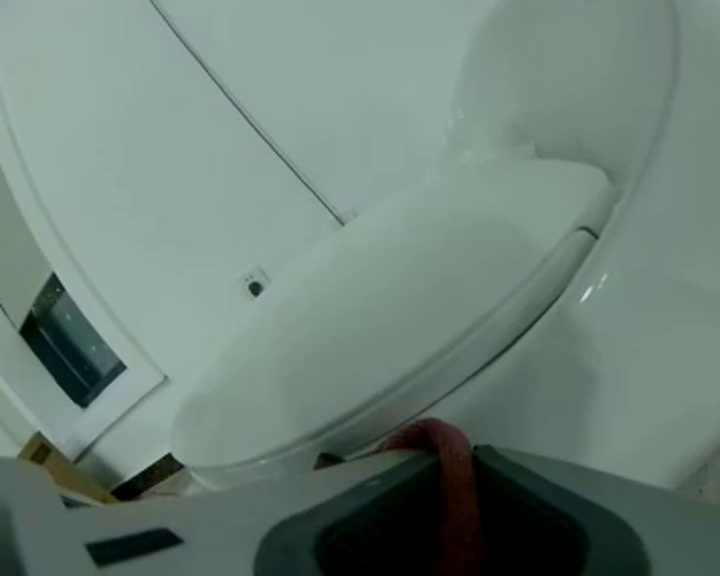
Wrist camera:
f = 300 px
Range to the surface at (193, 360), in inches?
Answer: about 44.0 in
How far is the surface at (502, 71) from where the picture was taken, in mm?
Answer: about 266 mm
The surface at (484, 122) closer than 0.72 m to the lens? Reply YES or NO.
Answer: YES
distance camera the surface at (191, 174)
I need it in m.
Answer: about 0.907 m
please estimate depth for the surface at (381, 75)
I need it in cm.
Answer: about 79.7 cm
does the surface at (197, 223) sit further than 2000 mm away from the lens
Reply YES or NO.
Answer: NO
